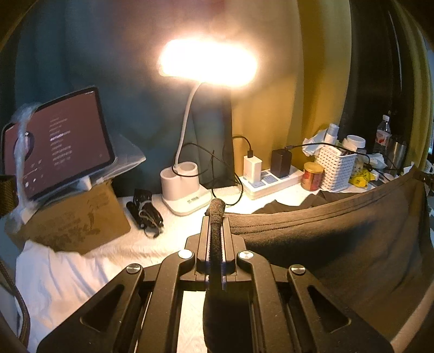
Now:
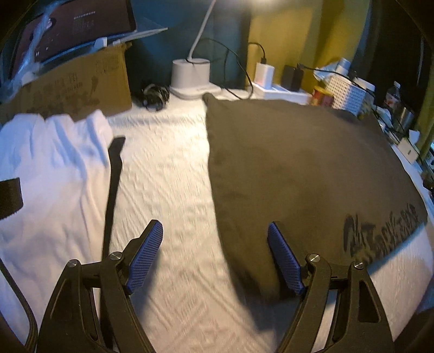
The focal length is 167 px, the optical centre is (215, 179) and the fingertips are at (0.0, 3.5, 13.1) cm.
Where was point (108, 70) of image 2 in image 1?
[101, 205]
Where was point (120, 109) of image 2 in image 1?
[121, 232]
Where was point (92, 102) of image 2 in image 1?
[94, 231]
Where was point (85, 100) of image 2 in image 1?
[87, 230]
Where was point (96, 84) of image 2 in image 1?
[93, 218]
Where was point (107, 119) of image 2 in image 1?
[112, 249]
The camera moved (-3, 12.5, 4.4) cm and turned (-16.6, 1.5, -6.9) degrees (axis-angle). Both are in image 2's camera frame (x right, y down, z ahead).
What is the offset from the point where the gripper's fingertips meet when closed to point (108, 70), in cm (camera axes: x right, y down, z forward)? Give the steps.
In image 1: (101, 205)
Lens distortion: too large to triangulate
Depth by eye ≈ 17.9 cm
Right of the camera ≈ -16.7 cm
Down from the camera ≈ -17.1 cm
Offset = (right, down, depth) - fingertips = (-16.7, -17.1, 17.9) - (0.0, 3.5, 13.1) = (-16.7, -20.6, 4.8) cm
If I closed now, would that point be between the fingertips? no
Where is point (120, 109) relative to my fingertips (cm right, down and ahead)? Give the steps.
In image 1: (121, 232)
Lens distortion: too large to triangulate
Depth by eye ≈ 24.7 cm
Right of the camera ≈ -17.3 cm
Down from the camera ≈ -12.7 cm
Offset = (right, down, depth) - fingertips = (-17.3, -12.7, 24.7) - (0.0, 3.5, 13.1) = (-17.3, -16.2, 11.6) cm
If I closed now, would that point be between the fingertips? no
